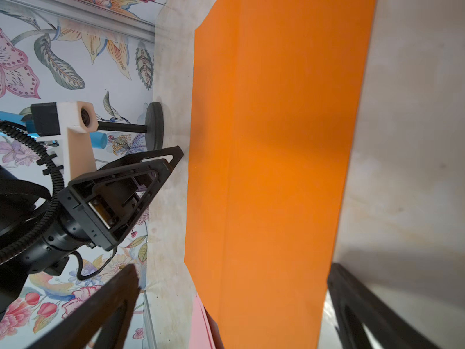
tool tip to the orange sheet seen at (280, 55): 12.3 cm
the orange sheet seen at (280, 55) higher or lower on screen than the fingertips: higher
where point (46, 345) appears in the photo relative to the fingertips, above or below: below
